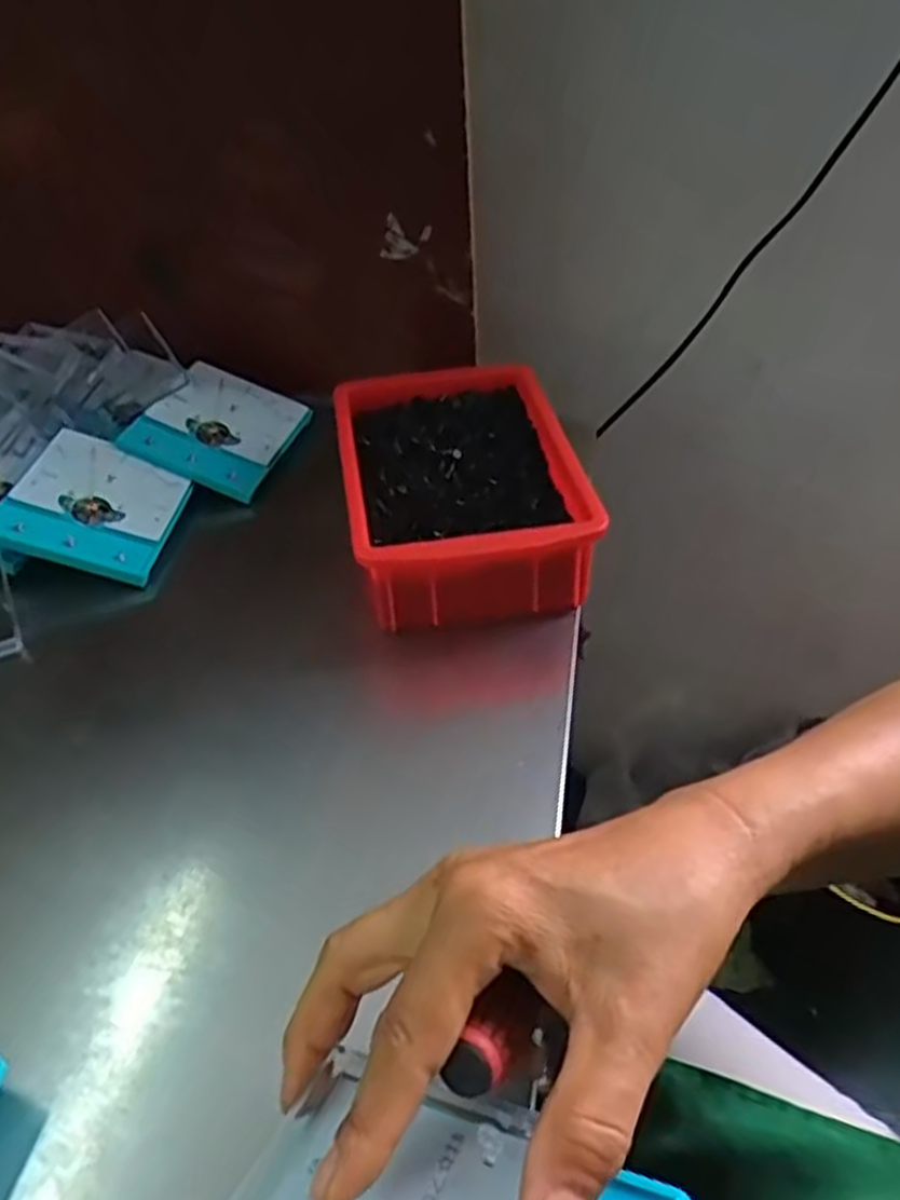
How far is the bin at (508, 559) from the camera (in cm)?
53.2
